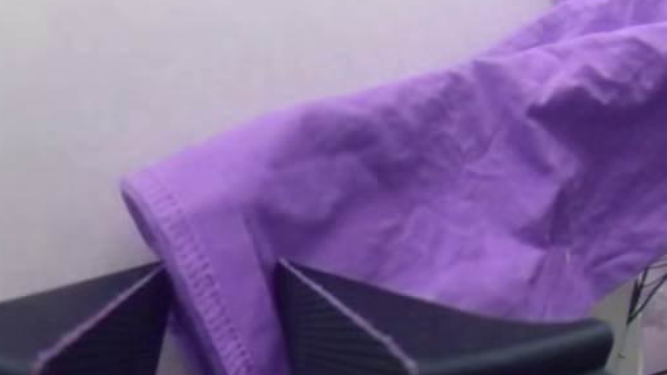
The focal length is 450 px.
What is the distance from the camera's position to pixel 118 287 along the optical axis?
0.07 m

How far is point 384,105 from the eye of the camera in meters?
0.15

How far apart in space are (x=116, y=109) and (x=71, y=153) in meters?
0.02

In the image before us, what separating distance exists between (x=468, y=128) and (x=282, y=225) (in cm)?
9.6

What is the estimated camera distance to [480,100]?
7.26 inches

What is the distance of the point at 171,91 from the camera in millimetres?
124

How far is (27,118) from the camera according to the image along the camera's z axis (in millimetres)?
97

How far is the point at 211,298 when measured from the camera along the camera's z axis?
0.322 feet

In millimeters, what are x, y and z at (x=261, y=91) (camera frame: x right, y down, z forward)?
(-23, -32, 145)

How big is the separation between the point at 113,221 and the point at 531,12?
33.2 cm

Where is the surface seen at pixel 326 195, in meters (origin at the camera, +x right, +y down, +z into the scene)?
(-0.002, 0.003, 0.137)

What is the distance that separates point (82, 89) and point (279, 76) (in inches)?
2.65

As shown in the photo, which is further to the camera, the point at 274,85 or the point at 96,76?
the point at 274,85

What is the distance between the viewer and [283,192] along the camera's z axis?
4.90 inches

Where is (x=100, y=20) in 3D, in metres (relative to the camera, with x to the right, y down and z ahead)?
(-0.067, -0.050, 0.111)

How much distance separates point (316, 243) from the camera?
5.35 inches

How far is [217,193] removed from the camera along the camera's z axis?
0.10m

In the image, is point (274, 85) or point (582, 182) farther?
point (582, 182)

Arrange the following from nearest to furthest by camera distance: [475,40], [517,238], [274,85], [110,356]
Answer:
[110,356]
[274,85]
[517,238]
[475,40]

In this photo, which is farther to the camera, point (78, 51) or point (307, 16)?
point (307, 16)

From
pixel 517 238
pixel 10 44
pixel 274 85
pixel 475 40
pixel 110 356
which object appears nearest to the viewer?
pixel 110 356

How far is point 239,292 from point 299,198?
3.6cm

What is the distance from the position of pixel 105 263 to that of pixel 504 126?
0.17m
